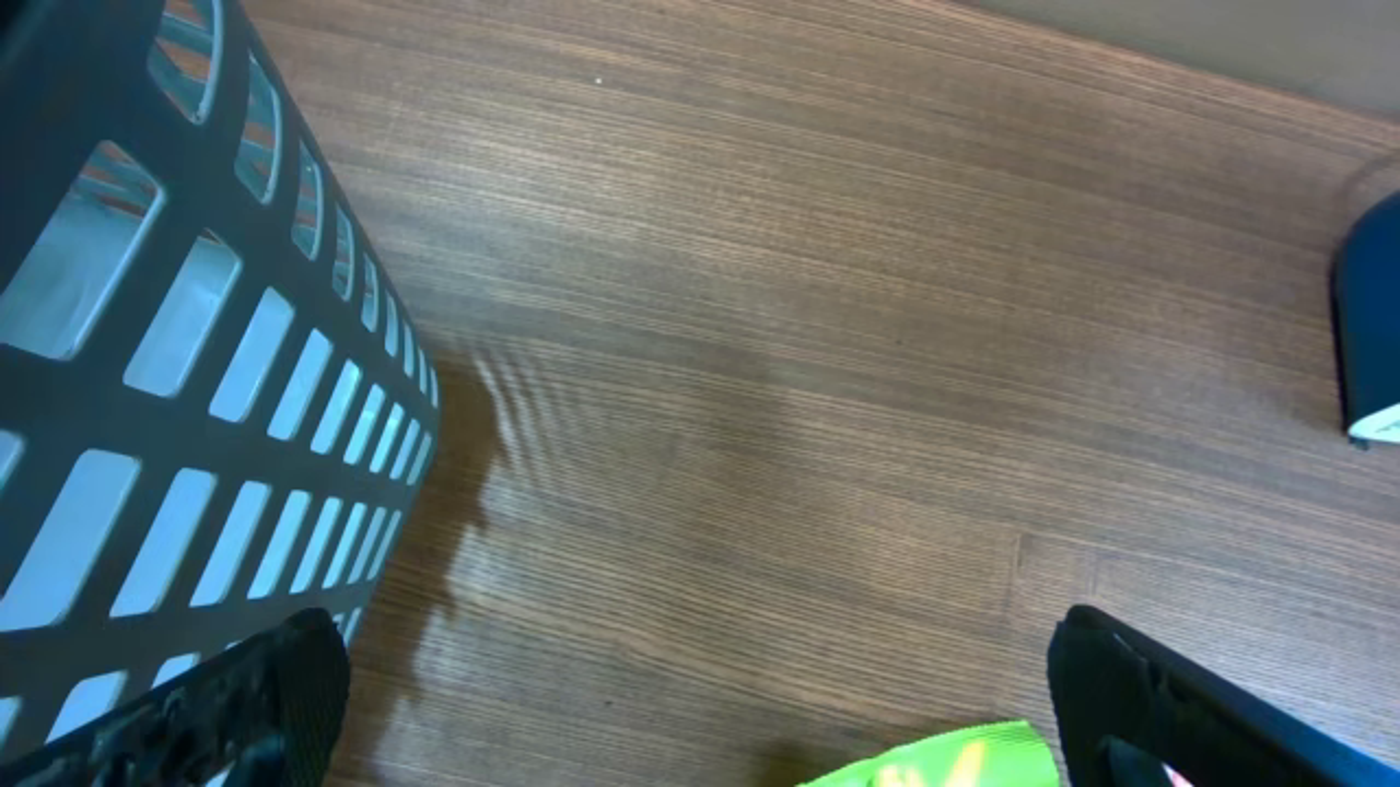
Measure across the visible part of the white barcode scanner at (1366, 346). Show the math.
Actual span ≈ 11.2 cm
Endpoints: (1366, 215), (1366, 444)
Span in pixels = 444 - 215 = 229 px
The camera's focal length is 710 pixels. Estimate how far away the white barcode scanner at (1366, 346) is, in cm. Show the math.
Distance from the camera = focal length · actual span / span in pixels = 710 · 11.2 / 229 = 34.7 cm
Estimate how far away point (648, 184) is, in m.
0.36
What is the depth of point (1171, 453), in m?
0.34
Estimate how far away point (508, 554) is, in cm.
31.3
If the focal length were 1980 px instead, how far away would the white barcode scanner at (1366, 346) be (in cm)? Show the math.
Distance from the camera = focal length · actual span / span in pixels = 1980 · 11.2 / 229 = 96.8 cm
